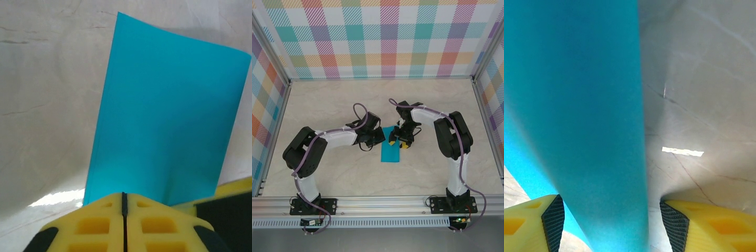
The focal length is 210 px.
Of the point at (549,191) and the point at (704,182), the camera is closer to the point at (704,182).
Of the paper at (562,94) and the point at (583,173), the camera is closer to the paper at (562,94).
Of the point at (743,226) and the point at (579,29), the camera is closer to the point at (579,29).
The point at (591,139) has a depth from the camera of 66 millimetres.
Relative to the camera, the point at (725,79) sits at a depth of 46 millimetres.
